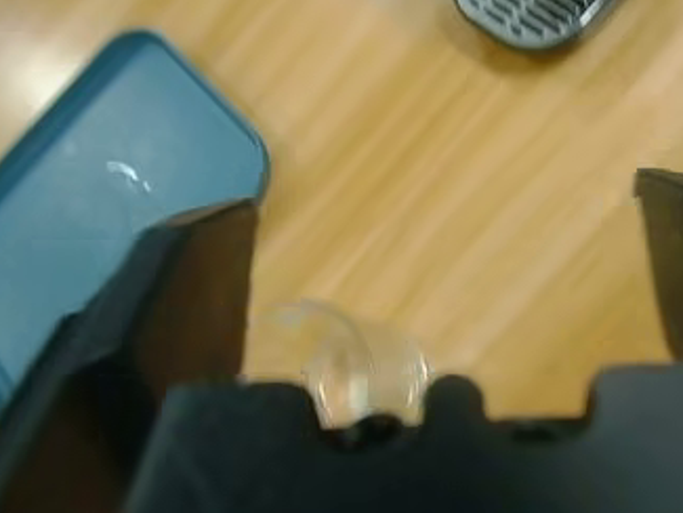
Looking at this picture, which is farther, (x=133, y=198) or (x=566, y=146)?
(x=133, y=198)

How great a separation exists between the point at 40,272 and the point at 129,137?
0.104 m

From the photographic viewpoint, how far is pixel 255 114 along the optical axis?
1.312 ft

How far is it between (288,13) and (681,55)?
239 millimetres

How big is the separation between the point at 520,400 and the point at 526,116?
0.149 m

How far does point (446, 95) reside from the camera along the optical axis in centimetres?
34.6

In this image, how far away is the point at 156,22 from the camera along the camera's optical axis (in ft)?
1.475

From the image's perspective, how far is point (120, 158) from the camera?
0.436 metres

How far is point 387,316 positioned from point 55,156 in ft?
0.876

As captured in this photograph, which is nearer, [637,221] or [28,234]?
[637,221]

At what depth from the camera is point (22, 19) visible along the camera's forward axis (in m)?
0.504

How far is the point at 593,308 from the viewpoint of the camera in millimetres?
290

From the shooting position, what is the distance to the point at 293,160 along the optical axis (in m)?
0.381

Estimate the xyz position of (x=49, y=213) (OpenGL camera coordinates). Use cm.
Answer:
(-19.0, 2.9, -45.2)

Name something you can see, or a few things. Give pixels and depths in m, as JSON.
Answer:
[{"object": "table", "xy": [391, 122], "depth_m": 0.358}]

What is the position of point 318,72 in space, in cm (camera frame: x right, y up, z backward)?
(-1.4, 11.2, -38.6)

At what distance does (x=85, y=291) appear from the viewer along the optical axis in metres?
0.427

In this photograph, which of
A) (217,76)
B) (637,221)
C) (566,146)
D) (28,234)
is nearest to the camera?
(637,221)
